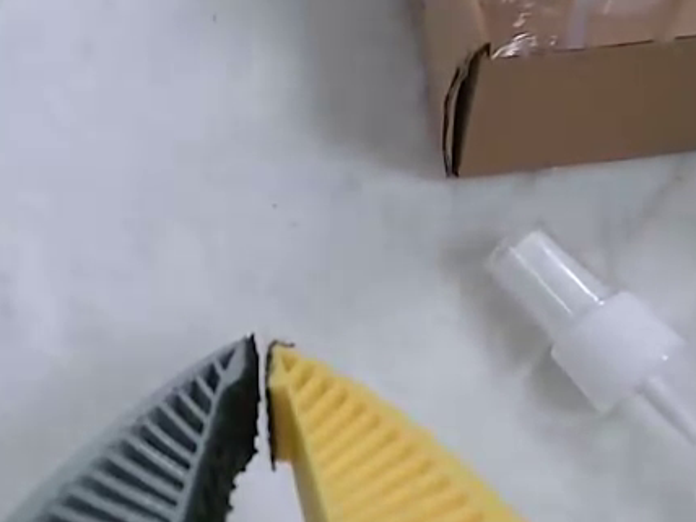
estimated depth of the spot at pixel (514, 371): 174mm.
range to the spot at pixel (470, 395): 172mm.
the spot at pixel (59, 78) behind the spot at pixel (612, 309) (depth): 57mm.
